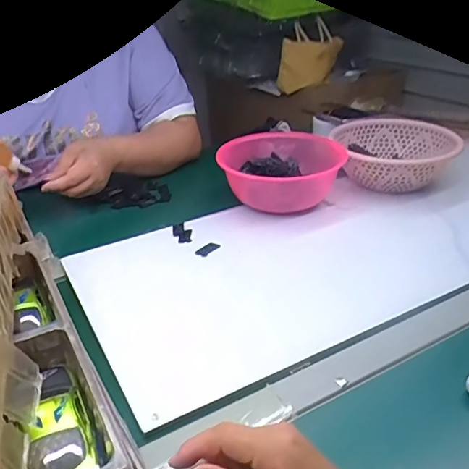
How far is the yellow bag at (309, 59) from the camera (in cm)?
140.2
